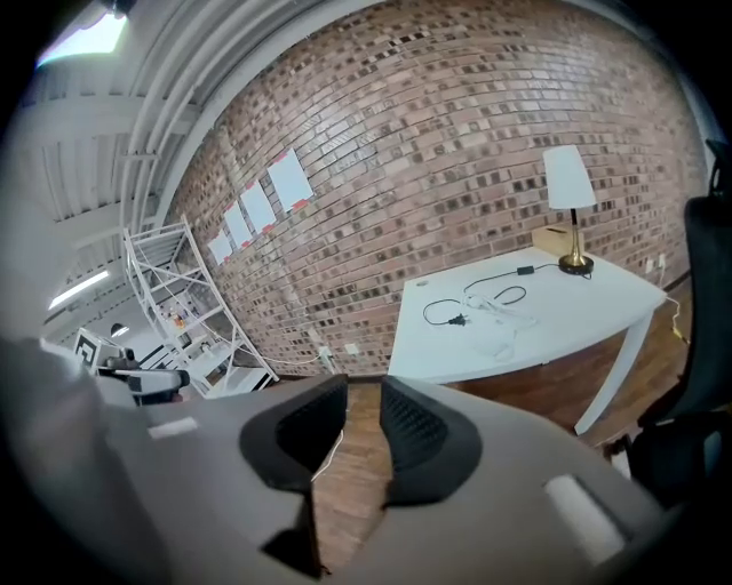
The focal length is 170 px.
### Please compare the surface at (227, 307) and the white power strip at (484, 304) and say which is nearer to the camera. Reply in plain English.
The white power strip at (484, 304), by the look of it.

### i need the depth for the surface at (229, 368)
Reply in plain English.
1.27 m from the camera.

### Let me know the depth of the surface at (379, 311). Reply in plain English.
Close to 1.00 m.

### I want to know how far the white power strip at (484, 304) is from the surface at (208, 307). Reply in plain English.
Approximately 2.47 m.

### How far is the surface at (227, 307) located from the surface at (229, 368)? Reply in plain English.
0.58 m

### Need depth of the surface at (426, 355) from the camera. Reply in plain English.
It's 0.38 m away.

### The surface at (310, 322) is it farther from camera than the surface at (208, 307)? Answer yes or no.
No

